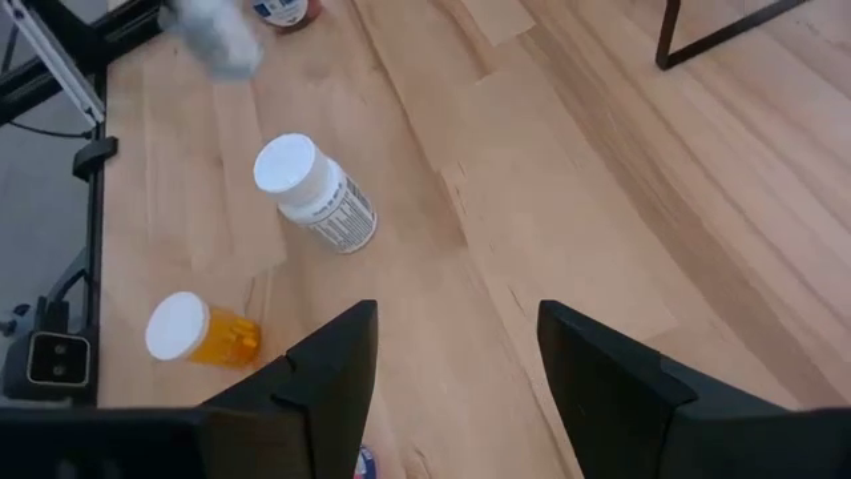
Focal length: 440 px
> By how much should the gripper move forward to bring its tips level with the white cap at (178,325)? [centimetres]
14.6
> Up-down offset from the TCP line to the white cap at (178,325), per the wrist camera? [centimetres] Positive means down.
+9.3
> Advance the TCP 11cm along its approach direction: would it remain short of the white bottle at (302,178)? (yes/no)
yes
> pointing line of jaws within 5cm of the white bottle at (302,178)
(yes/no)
no
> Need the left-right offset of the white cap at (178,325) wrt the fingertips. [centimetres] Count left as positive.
+16.8
